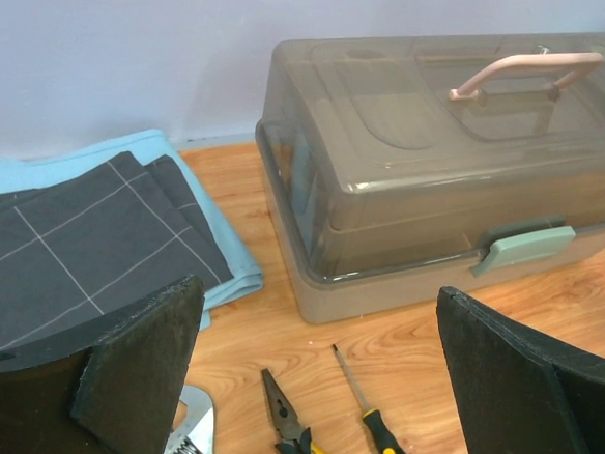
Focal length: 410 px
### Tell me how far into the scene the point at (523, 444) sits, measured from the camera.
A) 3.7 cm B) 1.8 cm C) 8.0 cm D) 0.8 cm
C

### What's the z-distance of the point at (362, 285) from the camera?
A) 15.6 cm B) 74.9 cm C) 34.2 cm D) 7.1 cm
C

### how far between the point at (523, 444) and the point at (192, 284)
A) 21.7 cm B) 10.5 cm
B

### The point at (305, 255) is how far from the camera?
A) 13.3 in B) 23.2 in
A

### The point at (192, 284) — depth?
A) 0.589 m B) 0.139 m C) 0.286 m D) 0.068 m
B

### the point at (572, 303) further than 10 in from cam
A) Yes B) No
A

